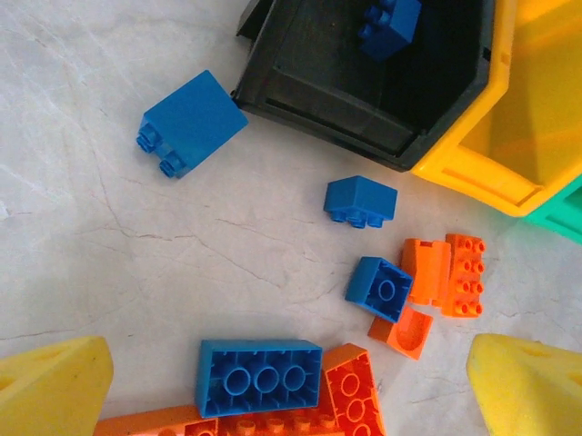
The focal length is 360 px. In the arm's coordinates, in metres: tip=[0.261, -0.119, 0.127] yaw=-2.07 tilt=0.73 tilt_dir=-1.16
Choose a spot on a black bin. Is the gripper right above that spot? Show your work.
Black bin: pixel (336, 91)
Where the gripper would land: (186, 304)
Offset right in the picture ≈ 0.063 m
Offset up in the picture ≈ 0.111 m
Picture right, in the arm's axes = (cos(yaw), sin(yaw)) = (cos(-2.07), sin(-2.07)) = (-0.479, -0.878)
Picture up, in the arm's axes = (-sin(yaw), cos(yaw)) = (0.878, -0.479)
Move = offset right × picture right + offset up × picture up = 0.063 × (-0.479, -0.878) + 0.111 × (0.878, -0.479) = (0.067, -0.108) m
Goal = tip + move = (0.261, -0.119) + (0.067, -0.108) = (0.328, -0.227) m
Length of the move = √(0.067² + (-0.108)²) = 0.127 m
Lined up (within 0.02 m)? 0.127 ≥ 0.02, so no
